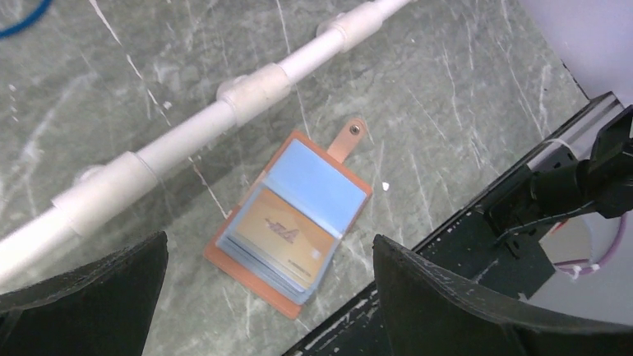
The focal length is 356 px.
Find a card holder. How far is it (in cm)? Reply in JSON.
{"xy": [261, 267], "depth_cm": 31.0}
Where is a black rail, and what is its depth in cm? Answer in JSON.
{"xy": [462, 246], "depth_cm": 40.6}
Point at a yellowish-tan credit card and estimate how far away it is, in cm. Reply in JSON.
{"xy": [284, 235], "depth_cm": 32.5}
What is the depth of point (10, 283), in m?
0.26
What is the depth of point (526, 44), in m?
0.55
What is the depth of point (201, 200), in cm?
32.9
